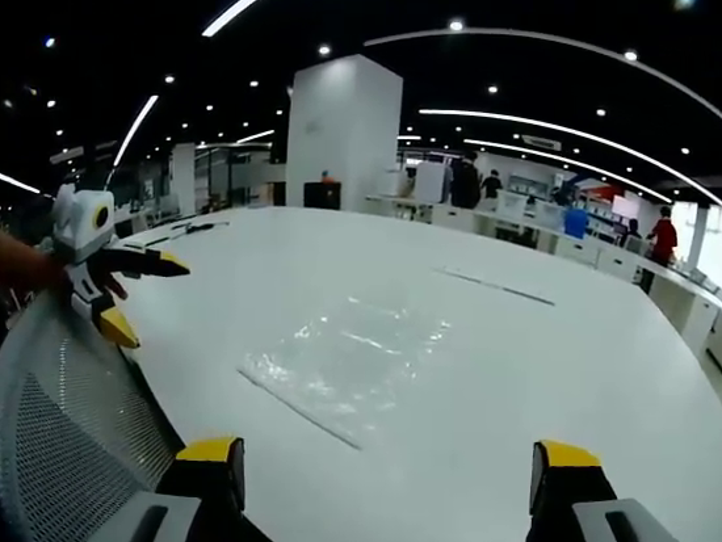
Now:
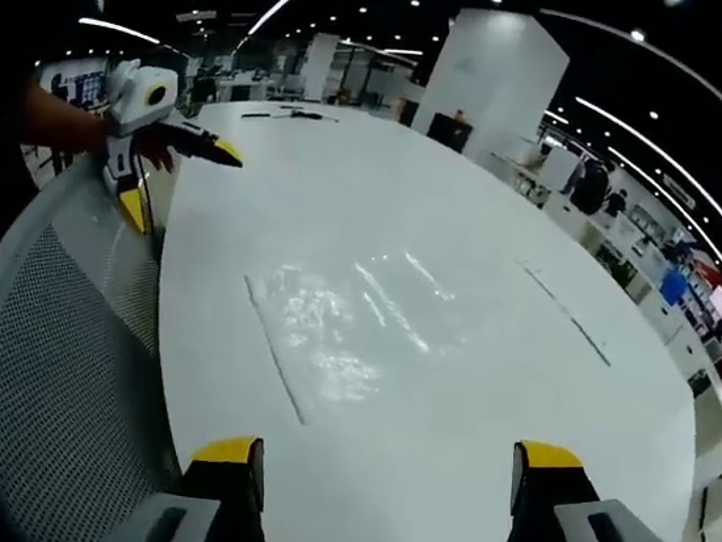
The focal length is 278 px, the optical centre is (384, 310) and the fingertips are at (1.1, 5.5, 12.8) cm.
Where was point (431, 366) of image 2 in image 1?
[424, 371]
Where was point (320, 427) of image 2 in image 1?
[373, 447]
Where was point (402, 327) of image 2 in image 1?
[383, 352]
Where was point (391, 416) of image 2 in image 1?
[420, 415]
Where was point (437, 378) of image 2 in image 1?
[433, 374]
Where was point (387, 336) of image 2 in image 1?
[376, 363]
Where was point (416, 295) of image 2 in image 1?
[376, 325]
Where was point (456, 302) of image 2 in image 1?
[410, 317]
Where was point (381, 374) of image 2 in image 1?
[392, 392]
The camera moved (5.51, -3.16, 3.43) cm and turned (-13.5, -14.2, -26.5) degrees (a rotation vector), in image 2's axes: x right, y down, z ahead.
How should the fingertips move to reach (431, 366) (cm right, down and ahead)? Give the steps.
Match in image 1: (424, 371)
Lens distortion: small
Corrected for the turn = (424, 371) rotated by (13.5, 14.2, 26.5) degrees = (476, 336)
Disparity in x = 476 - 431 = 45 px
Pixels from centre = 476 - 384 = 92 px
Depth = (focal length × move right - pixels from centre × move ahead) / disparity = (278 × 5.51 - 92 × 3.43) / 45 = (1531.78 - 315.56) / 45 = 1216.22 / 45 = 27.0 cm
Right of the camera ≈ 4.6 cm
Down from the camera ≈ 5.6 cm
Offset = (right, down, depth) - fingertips = (4.6, 5.6, 27.0) - (1.1, 5.5, 12.8) = (3.5, 0.1, 14.2) cm
Between the fingers? no
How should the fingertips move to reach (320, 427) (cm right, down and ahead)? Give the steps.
Match in image 1: (373, 447)
Lens distortion: small
Corrected for the turn = (373, 447) rotated by (13.5, 14.2, 26.5) degrees = (397, 372)
Disparity in x = 397 - 320 = 77 px
Pixels from centre = 397 - 384 = 13 px
Depth = (focal length × move right - pixels from centre × move ahead) / disparity = (278 × 5.51 - 13 × 3.43) / 77 = (1531.78 - 44.59) / 77 = 1487.19 / 77 = 19.3 cm
Right of the camera ≈ -4.8 cm
Down from the camera ≈ 8.9 cm
Offset = (right, down, depth) - fingertips = (-4.8, 8.9, 19.3) - (1.1, 5.5, 12.8) = (-5.9, 3.4, 6.5) cm
Between the fingers? no
